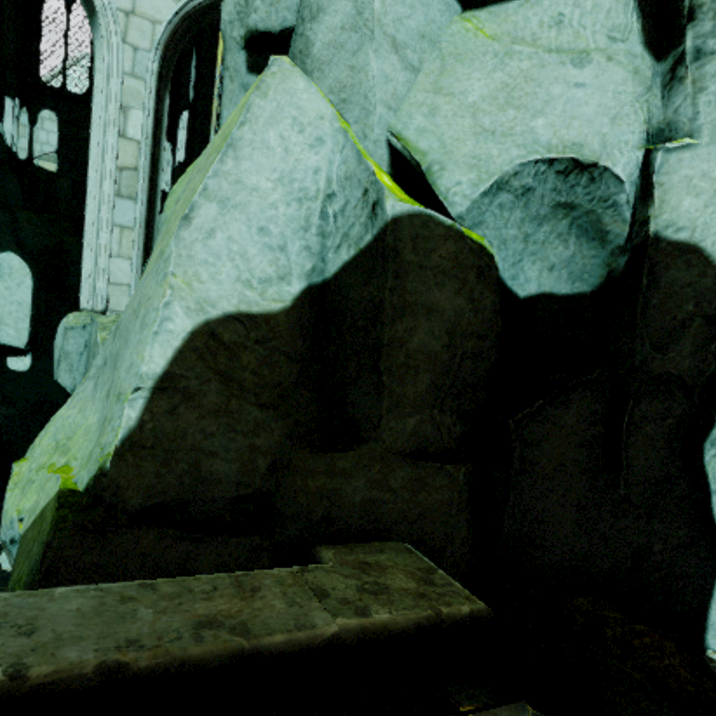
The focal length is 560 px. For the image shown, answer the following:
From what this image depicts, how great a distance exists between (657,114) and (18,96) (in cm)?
2387

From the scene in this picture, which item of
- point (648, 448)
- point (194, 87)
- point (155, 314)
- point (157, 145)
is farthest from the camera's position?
point (194, 87)

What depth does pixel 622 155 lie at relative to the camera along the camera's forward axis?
13.1 feet

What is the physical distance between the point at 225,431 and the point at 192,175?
224 cm

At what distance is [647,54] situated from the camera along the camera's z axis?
4.13 meters

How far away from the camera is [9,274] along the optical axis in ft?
62.5

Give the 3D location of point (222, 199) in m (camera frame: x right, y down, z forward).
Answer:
(-0.92, -1.06, 3.91)

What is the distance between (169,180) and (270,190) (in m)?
22.0

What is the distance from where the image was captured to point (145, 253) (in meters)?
8.70

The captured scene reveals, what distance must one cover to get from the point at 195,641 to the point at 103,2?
28.9 ft

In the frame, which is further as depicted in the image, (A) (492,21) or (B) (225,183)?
(A) (492,21)

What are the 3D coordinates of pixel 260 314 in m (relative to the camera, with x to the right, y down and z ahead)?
(-0.68, -0.29, 3.96)

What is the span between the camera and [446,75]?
14.3 feet

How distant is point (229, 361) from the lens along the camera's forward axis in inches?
150

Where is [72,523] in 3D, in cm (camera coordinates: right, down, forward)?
(-174, 102, 337)

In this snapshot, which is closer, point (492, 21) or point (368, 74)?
point (368, 74)

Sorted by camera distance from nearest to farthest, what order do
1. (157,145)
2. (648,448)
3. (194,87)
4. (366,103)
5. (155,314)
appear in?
(155,314), (648,448), (366,103), (157,145), (194,87)

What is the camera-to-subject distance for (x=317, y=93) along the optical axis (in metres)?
4.13

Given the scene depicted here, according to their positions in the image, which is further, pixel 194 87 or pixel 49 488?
pixel 194 87

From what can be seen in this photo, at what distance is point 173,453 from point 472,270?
2396 mm

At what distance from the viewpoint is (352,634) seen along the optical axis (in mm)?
2626

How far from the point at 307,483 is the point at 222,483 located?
0.58 m

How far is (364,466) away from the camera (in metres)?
3.85
